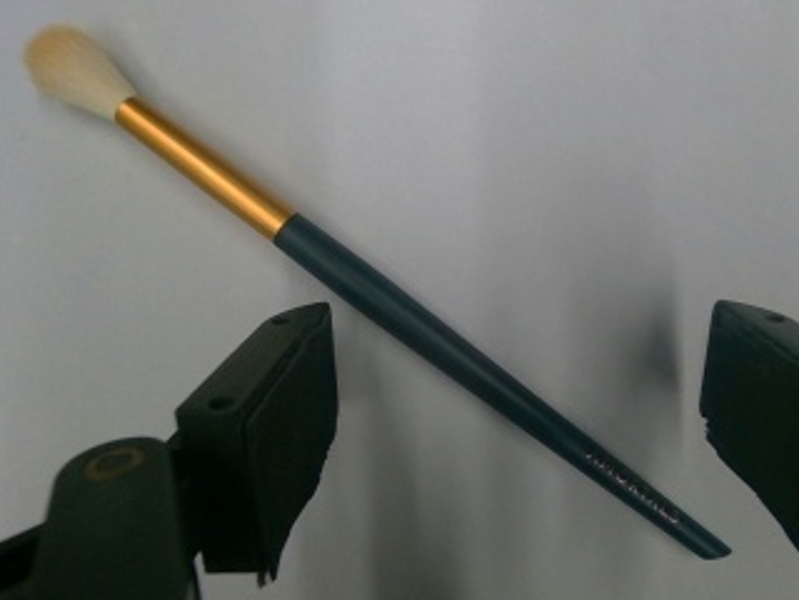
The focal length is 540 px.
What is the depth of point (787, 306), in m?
0.11
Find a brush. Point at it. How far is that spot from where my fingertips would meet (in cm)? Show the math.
Where the fingertips would meet: at (514, 331), depth ≈ 11.2 cm
Brush: at (76, 76), depth ≈ 9.6 cm
Forward = object depth - fingertip depth = 9.6 - 11.2 = -1.6 cm
Right of the fingertips ≈ -8.0 cm
Down from the fingertips ≈ -4.7 cm
Straight-line distance = √(forward² + right² + down²) = √((-1.6)² + (-8.0)² + (-4.7)²) = 9.4 cm
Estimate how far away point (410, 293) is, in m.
0.11
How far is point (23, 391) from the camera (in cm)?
10.8
